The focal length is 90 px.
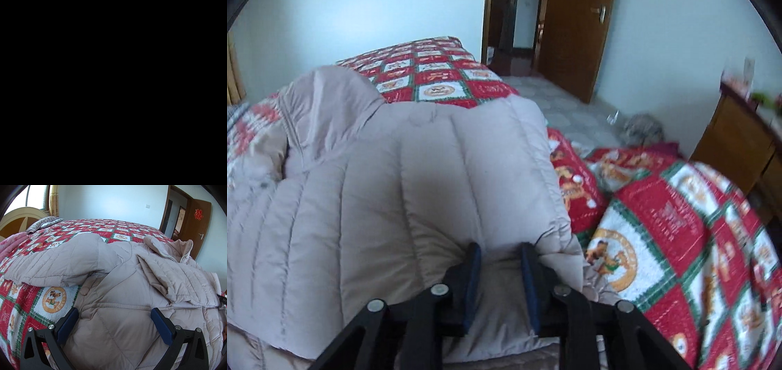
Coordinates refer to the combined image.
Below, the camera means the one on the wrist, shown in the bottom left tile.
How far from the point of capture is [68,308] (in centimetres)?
11.2

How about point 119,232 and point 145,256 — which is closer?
point 145,256

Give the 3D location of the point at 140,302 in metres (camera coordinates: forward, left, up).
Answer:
(0.108, -0.034, -0.025)

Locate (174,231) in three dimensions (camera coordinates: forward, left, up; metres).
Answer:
(2.702, -2.683, 2.301)

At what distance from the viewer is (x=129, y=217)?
1556 mm

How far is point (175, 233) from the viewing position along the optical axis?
8.937 ft

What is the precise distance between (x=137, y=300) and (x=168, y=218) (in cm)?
410.2

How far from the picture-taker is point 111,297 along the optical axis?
110 mm

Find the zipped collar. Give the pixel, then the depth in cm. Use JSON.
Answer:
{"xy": [176, 252], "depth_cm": 29.4}

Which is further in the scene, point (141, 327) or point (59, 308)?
point (59, 308)

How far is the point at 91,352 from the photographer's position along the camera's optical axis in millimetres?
67

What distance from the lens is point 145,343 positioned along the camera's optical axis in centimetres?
7.4

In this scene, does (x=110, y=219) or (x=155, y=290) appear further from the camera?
(x=110, y=219)

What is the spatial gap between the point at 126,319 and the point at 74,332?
6.4 cm

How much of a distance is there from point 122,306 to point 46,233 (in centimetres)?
68.3

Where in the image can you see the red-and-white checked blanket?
(28, 302)

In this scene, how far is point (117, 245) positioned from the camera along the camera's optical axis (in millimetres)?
222

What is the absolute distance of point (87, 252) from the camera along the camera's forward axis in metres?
0.143

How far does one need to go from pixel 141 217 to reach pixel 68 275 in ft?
7.076
